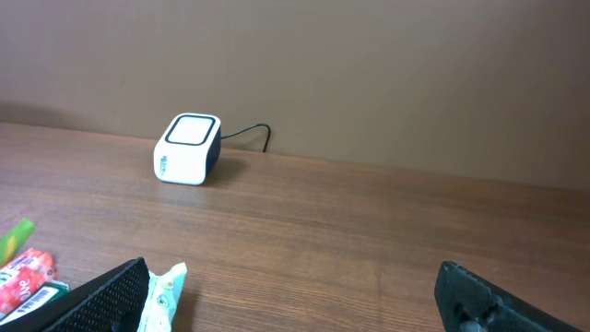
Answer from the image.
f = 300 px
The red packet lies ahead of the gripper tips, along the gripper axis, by 122 millimeters.
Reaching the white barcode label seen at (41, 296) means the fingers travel 214 millimeters left, 136 millimeters down and 110 millimeters forward.
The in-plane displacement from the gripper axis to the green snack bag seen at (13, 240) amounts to 336 millimeters left and 159 millimeters down.
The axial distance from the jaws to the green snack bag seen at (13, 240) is 212 millimeters.
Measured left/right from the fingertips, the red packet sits 228 millimeters left.
